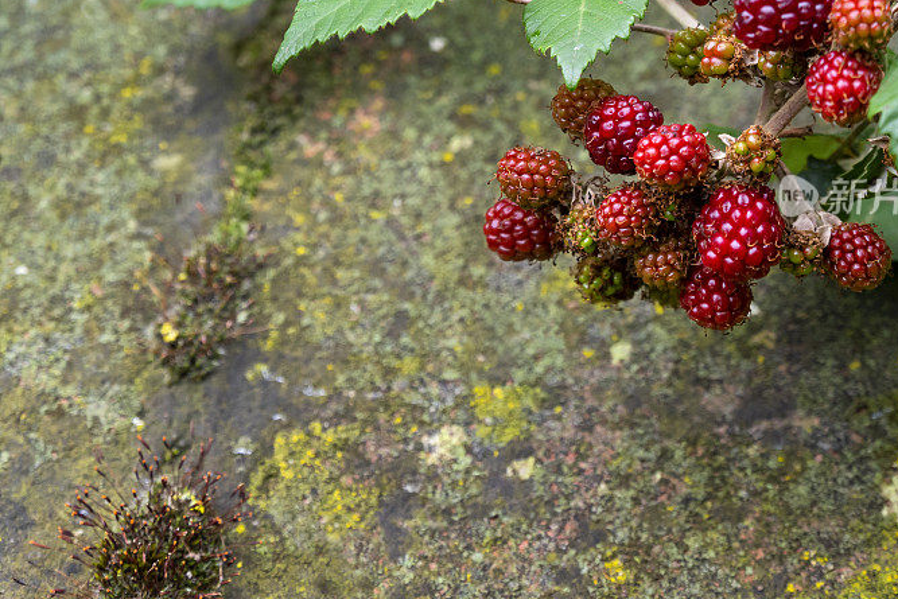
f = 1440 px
The length of the cluster of berries at pixel 665,213 is about 6.6 centimeters.
The Euclidean distance from the unripe blackberry at pixel 784,2 to the cluster of berries at pixel 665,213 measures 4.0 centimeters.
